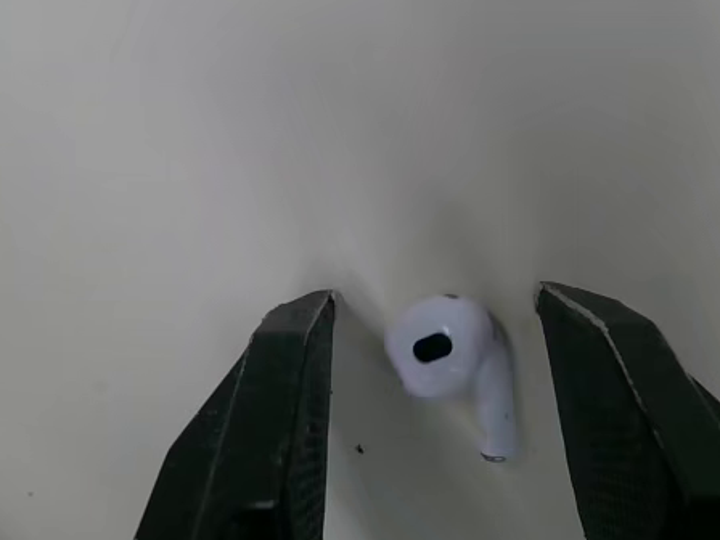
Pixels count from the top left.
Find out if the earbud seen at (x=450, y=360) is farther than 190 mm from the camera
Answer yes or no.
No
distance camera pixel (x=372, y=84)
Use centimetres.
9.5 cm
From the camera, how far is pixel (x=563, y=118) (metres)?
0.093 m
